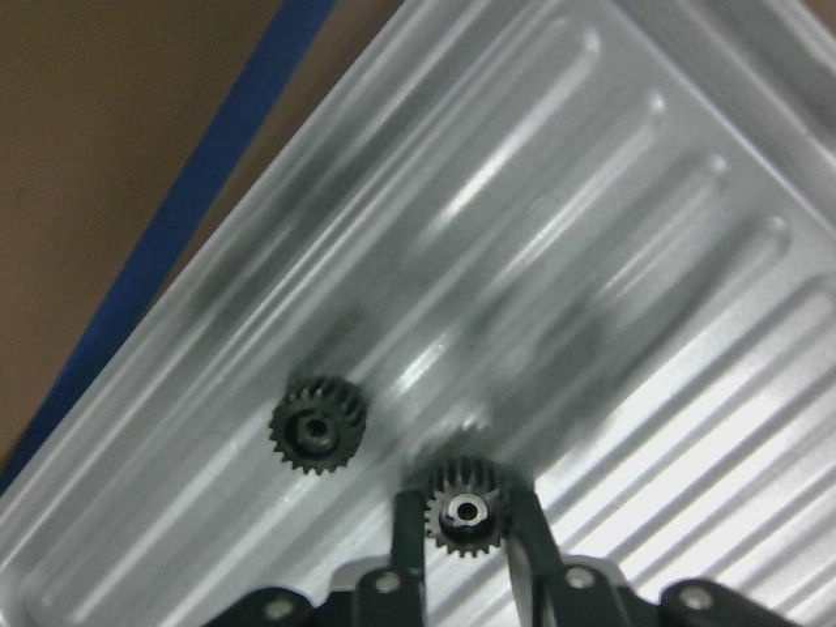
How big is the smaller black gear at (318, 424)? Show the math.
Actual span ≈ 2.3 cm
Edge pixels: (318, 376), (318, 473)
Apparent span = 473 - 376 = 97 px
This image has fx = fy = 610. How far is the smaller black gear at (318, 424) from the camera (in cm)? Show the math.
Depth = focal length * actual span / apparent span = 610 * 2.3 / 97 = 14.5 cm
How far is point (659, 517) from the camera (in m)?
0.156
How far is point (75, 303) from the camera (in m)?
0.152
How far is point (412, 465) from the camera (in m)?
0.156
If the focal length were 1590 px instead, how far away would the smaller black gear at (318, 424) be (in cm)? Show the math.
Depth = focal length * actual span / apparent span = 1590 * 2.3 / 97 = 37.7 cm
